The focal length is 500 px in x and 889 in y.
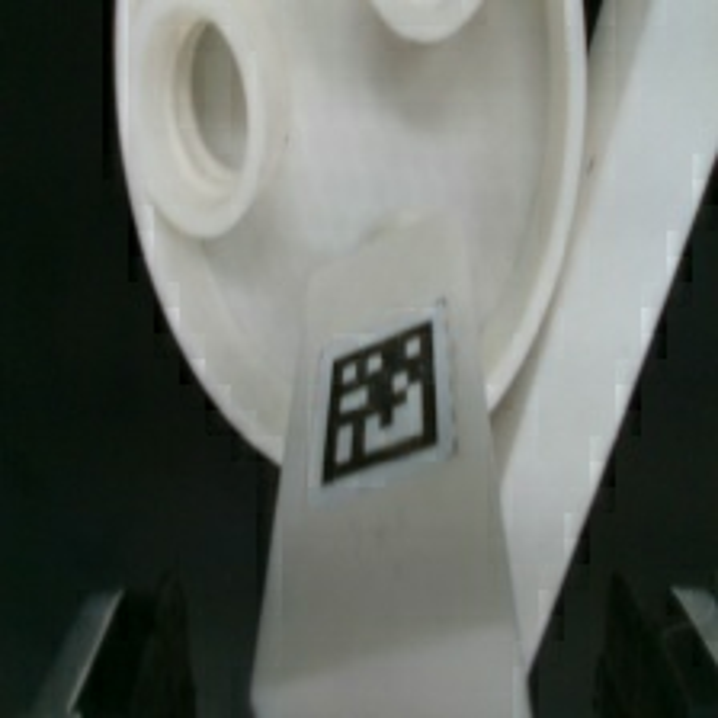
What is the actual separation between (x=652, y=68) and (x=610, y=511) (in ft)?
0.262

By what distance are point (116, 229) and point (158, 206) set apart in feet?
0.134

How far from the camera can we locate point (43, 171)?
152mm

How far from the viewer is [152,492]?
0.172 m

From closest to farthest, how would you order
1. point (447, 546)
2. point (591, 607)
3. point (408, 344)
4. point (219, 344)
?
1. point (447, 546)
2. point (408, 344)
3. point (219, 344)
4. point (591, 607)

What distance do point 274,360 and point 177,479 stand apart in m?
0.051

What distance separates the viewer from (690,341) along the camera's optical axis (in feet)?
0.456

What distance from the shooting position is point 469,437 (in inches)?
3.12

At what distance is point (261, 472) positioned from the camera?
0.165m

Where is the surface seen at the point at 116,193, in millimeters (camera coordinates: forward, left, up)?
(150, 73, 26)

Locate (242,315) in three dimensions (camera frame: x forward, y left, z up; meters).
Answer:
(0.142, 0.034, 0.006)

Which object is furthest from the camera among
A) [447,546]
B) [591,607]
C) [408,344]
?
[591,607]

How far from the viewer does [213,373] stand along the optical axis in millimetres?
130

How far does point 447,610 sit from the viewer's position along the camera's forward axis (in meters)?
0.066

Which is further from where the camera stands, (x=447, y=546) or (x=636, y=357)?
(x=636, y=357)

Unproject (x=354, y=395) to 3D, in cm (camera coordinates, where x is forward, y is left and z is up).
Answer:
(9.5, 0.2, -0.5)

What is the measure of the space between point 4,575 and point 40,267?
7.5 cm

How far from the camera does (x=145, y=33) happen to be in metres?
0.111

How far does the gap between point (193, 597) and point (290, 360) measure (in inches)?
2.83

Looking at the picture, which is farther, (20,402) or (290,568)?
(20,402)

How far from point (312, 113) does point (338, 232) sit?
1.9cm

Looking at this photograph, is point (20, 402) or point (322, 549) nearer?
point (322, 549)

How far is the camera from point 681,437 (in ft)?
0.476
